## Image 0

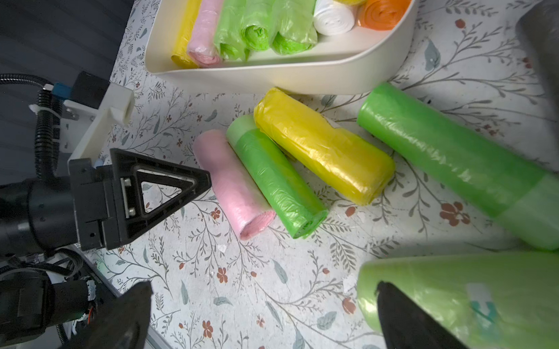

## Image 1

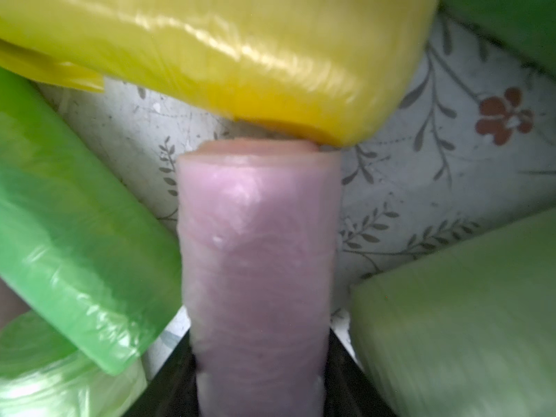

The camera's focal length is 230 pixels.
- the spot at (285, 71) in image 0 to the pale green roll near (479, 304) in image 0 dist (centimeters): 21.0
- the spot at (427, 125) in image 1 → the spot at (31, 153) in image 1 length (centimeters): 13.4
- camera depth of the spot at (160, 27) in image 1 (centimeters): 4.7
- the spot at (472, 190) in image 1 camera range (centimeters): 9.7
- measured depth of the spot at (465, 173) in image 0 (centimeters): 16.9
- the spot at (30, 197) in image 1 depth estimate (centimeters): 6.2
